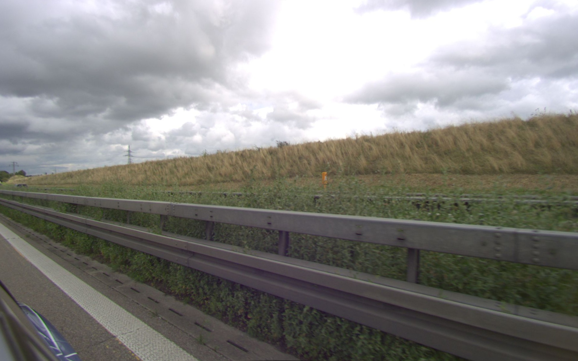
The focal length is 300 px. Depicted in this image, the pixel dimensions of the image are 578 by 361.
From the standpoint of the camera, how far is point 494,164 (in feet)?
63.6

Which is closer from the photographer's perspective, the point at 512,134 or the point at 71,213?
the point at 71,213

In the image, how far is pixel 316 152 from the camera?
3086 cm

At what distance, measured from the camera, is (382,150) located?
88.2 ft

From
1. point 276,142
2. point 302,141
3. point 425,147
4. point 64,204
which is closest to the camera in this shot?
point 64,204

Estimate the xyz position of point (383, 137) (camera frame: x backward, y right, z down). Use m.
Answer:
(-28.76, 9.47, -3.91)

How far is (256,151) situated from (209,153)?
40.2 feet

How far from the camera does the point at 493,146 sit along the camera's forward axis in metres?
21.1

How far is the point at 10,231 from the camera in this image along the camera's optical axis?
386 inches

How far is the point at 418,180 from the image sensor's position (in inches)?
850

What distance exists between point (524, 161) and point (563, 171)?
6.37 feet

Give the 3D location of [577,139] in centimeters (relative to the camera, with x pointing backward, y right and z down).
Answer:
(-1822, 1779, -235)

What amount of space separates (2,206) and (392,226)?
67.3 feet

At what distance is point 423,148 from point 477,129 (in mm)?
4215

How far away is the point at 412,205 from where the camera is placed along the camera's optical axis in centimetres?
338

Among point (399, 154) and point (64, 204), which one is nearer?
point (64, 204)

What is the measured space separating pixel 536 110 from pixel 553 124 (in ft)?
7.06

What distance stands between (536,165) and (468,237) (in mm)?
21348

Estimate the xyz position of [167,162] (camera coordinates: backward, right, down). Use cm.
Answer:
(-5657, -2199, -311)

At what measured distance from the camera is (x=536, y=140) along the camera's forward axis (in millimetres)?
19792

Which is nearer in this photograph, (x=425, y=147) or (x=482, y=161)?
(x=482, y=161)

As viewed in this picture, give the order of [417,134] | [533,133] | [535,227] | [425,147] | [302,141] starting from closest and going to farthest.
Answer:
[535,227]
[533,133]
[425,147]
[417,134]
[302,141]

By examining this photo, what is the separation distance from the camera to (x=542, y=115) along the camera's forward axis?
70.3 feet
